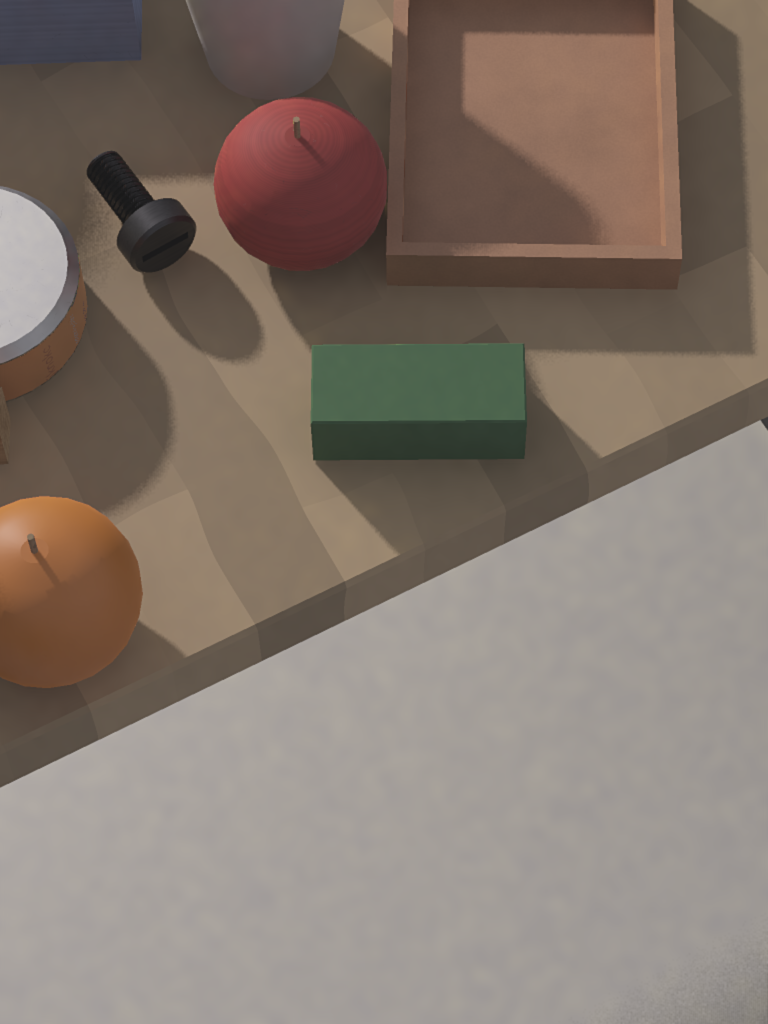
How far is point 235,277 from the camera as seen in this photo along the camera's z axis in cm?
101.7

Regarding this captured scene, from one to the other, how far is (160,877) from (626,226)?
805 mm

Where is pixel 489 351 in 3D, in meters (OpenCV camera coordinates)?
(0.039, -0.060, 0.966)

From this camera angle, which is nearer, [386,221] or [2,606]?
[2,606]

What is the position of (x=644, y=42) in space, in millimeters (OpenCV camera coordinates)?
(108, -194, 1067)

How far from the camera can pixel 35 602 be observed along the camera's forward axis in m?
0.884

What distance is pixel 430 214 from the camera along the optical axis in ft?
3.369

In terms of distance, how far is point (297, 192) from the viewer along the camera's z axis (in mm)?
968

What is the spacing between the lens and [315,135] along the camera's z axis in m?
0.974

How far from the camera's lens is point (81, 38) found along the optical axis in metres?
1.056

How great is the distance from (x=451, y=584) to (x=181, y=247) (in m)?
0.817

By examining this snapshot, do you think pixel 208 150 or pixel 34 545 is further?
pixel 208 150

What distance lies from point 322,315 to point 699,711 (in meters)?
0.813

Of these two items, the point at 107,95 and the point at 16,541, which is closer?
the point at 16,541

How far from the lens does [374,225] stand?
0.995 meters

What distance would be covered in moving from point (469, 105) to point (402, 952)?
771 millimetres

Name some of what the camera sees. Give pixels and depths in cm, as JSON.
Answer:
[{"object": "bolt", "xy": [142, 216], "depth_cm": 99.6}]

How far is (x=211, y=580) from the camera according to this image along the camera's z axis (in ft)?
3.127
